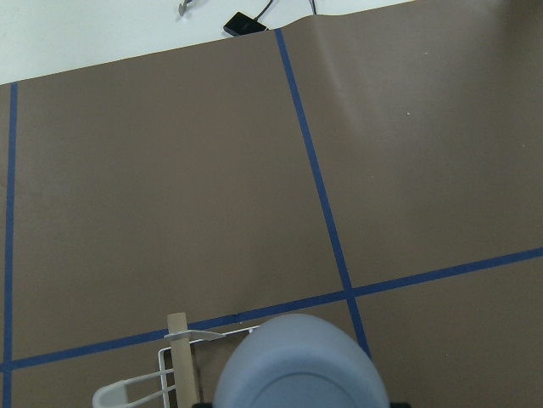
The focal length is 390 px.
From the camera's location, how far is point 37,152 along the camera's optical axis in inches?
20.33

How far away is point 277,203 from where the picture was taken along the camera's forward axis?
47.1 cm

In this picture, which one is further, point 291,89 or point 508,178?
point 291,89

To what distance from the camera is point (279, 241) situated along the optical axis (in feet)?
1.50

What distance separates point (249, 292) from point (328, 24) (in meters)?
0.38

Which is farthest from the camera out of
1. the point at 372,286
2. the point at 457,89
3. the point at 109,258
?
the point at 457,89

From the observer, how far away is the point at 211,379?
0.41m

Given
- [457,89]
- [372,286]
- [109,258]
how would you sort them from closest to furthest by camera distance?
[372,286] < [109,258] < [457,89]

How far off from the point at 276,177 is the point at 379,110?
6.20 inches

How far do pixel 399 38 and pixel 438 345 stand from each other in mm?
387

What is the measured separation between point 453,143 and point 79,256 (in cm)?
47.0

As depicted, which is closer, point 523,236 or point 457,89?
point 523,236

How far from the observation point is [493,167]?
46.4 centimetres

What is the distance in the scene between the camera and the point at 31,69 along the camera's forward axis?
1.936 ft

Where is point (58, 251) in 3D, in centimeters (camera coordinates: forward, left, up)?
(47.4, 25.7, -5.5)

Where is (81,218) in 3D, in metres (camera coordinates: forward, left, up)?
(0.484, 0.234, -0.016)

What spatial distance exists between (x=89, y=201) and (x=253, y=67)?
0.27m

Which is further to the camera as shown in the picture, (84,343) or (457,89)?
(457,89)

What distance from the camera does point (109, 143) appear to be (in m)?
0.51

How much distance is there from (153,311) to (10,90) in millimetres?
380

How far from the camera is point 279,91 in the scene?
51.7cm

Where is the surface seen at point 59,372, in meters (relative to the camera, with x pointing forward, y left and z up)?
(0.431, 0.233, -0.183)

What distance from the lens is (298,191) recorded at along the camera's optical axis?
0.47 meters
